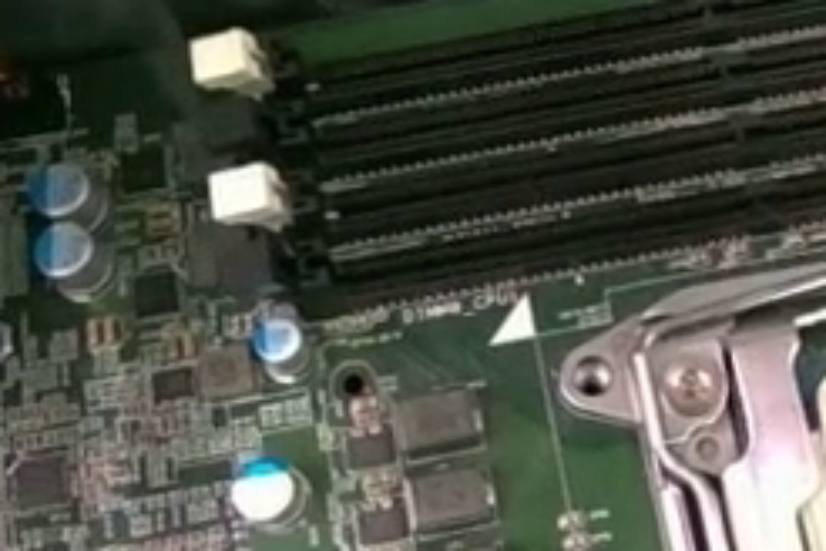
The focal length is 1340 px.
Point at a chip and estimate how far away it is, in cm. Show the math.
Position in the image: (451, 495)
Opposite edges: (407, 500), (491, 500)
Apparent span = 491 - 407 = 84 px
Actual span ≈ 1.1 cm
Distance = focal length * actual span / apparent span = 1340 * 1.1 / 84 = 17.5 cm
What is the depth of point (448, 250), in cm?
18.7
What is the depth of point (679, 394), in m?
0.177
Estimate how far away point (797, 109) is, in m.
0.194
